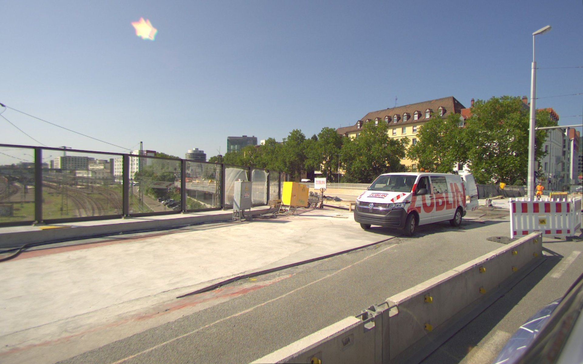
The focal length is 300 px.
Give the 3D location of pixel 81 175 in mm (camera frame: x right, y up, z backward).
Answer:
(-5459, 77, -7972)

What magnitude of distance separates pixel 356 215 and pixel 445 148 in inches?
2142

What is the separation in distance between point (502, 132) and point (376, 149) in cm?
2322

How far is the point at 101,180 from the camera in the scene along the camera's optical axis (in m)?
8.37

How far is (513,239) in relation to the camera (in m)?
7.53

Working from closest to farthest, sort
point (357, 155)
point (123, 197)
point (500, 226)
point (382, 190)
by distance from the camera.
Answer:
point (123, 197) < point (382, 190) < point (500, 226) < point (357, 155)

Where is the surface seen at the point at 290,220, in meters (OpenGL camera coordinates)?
(0.12, -1.57, -11.63)

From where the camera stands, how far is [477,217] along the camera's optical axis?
14278 millimetres

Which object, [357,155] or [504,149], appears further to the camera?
[357,155]

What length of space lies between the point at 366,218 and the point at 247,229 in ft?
12.4

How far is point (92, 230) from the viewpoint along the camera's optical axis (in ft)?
24.5

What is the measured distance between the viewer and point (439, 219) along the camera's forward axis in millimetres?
10191

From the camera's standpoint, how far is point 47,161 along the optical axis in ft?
24.2

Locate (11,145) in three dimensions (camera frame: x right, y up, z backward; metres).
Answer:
(-6.34, 0.74, -6.92)

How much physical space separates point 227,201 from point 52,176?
6.09m

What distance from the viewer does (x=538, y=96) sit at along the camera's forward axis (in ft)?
69.6

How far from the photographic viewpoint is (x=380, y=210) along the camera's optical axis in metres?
9.15

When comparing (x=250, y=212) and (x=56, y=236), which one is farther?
(x=250, y=212)

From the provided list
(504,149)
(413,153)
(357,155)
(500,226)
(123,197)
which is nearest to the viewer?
(123,197)

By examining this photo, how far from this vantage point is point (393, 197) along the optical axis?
9120mm

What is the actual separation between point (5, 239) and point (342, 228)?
869cm

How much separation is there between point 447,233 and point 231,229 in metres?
6.43

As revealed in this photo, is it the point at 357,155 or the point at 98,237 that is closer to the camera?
the point at 98,237
